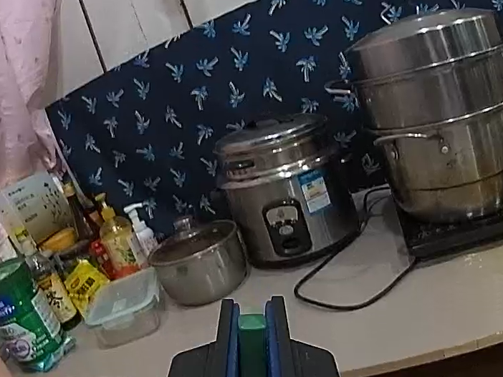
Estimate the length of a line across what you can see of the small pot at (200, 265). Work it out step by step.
Actual size: about 17.3 cm
Opposite edges: (156, 272), (242, 246)
Size in pixels = sqrt((242 - 156)^2 + (272 - 246)^2) = 90 px
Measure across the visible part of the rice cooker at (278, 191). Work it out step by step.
Actual size: about 22.4 cm
Opposite edges: (228, 205), (342, 174)
Size in pixels = sqrt((342 - 228)^2 + (205 - 174)^2) = 118 px
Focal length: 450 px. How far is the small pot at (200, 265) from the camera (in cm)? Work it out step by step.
Depth = focal length * actual size / size in pixels = 450 * 17.3 / 90 = 86.5 cm
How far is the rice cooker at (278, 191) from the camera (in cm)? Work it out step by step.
Depth = focal length * actual size / size in pixels = 450 * 22.4 / 118 = 85.4 cm
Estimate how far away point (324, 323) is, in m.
0.631
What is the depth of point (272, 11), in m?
0.946
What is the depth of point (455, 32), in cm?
55.9
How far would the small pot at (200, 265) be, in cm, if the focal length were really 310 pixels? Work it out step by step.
Depth = focal length * actual size / size in pixels = 310 * 17.3 / 90 = 59.6 cm
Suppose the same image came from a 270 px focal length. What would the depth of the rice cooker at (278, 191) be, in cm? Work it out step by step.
Depth = focal length * actual size / size in pixels = 270 * 22.4 / 118 = 51.3 cm
